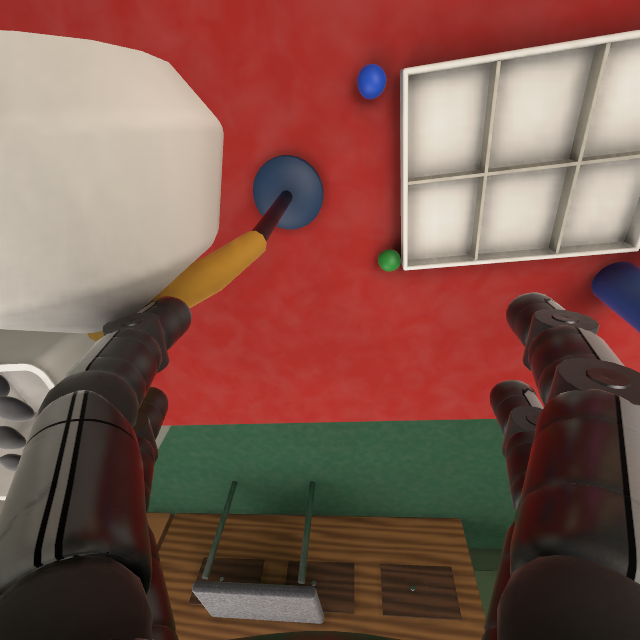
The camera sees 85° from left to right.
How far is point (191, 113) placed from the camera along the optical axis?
3.28 inches

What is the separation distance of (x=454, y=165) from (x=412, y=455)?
178.9cm

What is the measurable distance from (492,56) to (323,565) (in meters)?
2.43

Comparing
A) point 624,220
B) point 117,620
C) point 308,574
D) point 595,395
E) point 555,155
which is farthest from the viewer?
point 308,574

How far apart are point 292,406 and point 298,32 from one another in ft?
1.80

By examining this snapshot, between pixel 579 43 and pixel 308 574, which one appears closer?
pixel 579 43

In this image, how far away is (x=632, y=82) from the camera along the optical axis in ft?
1.15

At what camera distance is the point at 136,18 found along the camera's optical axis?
35.9 centimetres

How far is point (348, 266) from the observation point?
489mm

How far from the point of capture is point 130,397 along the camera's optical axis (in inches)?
3.16

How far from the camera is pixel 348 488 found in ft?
6.95

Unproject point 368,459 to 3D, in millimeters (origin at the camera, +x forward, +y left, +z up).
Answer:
(1947, -274, -787)

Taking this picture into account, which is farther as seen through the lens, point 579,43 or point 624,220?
point 624,220

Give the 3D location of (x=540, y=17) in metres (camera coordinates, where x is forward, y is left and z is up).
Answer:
(0.332, -0.212, 0.291)

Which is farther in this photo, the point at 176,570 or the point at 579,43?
the point at 176,570

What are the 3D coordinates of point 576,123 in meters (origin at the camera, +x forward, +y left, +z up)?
(0.372, -0.276, 0.212)

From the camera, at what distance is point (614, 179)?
397 millimetres

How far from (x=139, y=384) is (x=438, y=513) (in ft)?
8.34

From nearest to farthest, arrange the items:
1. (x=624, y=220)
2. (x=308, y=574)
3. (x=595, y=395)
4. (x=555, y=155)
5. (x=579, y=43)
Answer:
(x=595, y=395) < (x=579, y=43) < (x=555, y=155) < (x=624, y=220) < (x=308, y=574)

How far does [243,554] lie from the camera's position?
2.17 m

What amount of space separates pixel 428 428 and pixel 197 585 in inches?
55.79

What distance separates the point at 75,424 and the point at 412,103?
0.43m

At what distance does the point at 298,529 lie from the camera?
2254 millimetres
